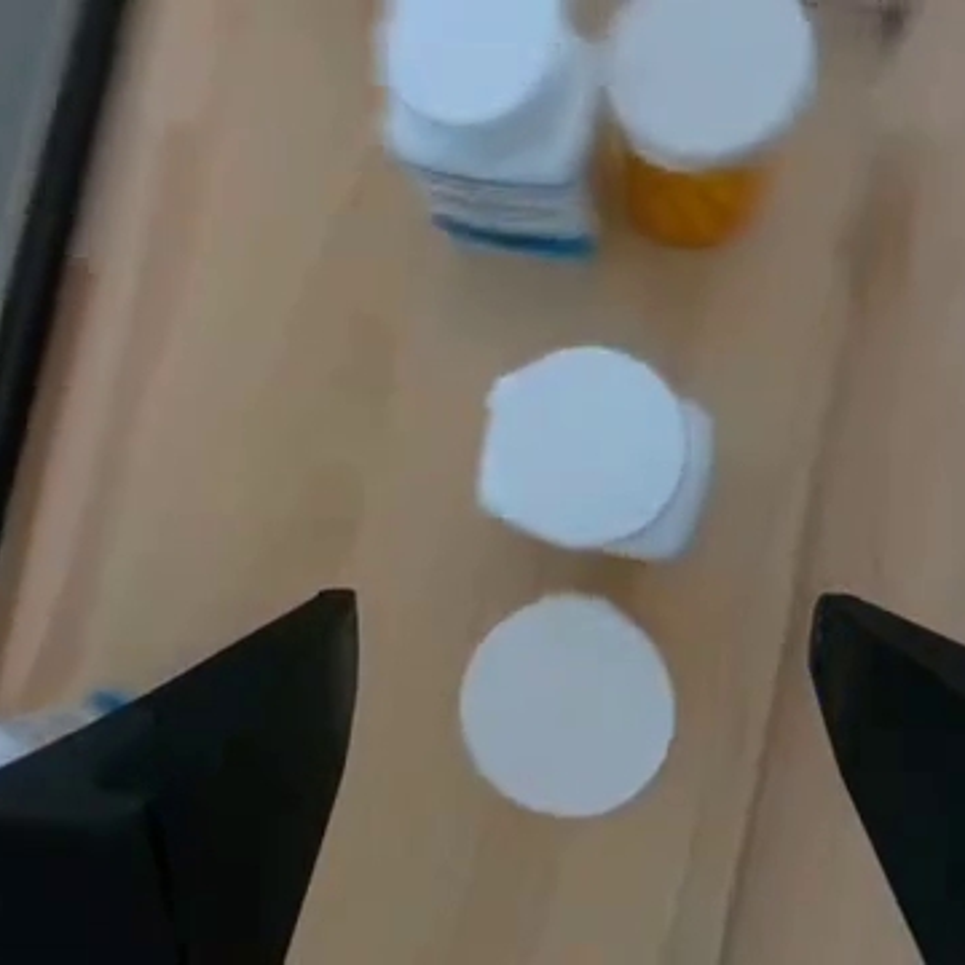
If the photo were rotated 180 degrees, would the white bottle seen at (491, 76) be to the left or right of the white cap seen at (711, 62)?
Right.
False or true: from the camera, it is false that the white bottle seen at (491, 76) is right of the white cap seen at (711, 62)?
True.
